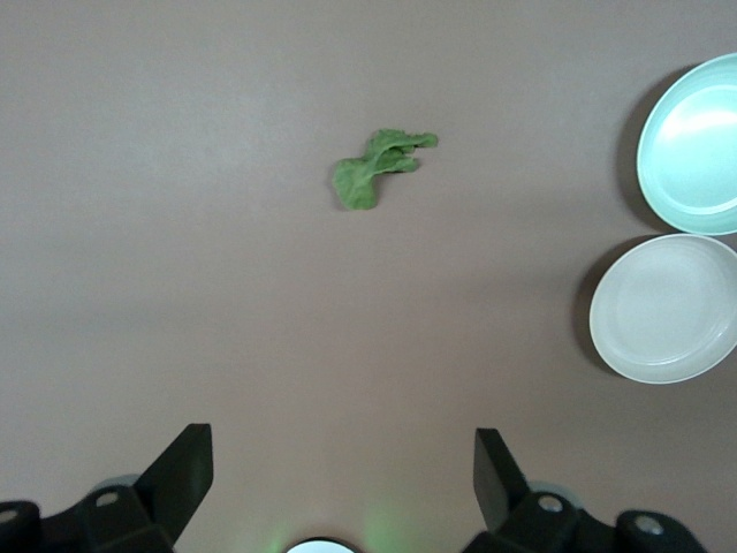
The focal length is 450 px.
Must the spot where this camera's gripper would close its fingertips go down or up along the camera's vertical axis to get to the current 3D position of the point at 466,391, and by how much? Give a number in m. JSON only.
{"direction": "down", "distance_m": 0.089}

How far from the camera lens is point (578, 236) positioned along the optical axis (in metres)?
0.557

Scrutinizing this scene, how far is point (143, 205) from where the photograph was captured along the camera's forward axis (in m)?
0.565

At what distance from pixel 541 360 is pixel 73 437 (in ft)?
2.249

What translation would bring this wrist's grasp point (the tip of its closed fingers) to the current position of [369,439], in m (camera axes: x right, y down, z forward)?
(0.006, 0.165, 0.476)

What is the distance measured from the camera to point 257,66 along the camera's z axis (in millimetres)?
519

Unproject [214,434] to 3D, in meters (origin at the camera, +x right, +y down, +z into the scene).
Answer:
(-0.229, 0.223, 0.647)

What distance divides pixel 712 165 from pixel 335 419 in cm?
57.4

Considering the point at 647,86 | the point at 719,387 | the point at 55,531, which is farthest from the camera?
the point at 719,387

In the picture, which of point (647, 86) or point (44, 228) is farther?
point (44, 228)

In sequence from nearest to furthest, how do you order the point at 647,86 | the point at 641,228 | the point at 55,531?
the point at 55,531 → the point at 647,86 → the point at 641,228

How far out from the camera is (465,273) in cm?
57.4

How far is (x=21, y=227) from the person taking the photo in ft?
1.892

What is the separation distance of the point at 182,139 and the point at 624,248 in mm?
565

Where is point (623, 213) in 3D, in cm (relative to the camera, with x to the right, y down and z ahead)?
(31.1, -8.4, 54.8)

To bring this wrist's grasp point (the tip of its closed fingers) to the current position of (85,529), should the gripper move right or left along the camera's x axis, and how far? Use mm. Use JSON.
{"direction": "left", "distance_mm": 53}

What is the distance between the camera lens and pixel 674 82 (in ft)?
1.669

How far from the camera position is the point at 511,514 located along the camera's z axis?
0.105 meters

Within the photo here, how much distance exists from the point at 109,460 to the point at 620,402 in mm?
744

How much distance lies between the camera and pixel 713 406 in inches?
23.93

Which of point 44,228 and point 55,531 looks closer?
point 55,531

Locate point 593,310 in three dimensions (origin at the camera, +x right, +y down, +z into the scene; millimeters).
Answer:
(279, 36, 558)

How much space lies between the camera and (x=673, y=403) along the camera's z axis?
0.609 meters

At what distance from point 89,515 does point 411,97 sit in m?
0.513

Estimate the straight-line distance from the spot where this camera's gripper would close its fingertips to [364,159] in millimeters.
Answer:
419

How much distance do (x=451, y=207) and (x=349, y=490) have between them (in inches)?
17.21

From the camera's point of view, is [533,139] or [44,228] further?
[44,228]
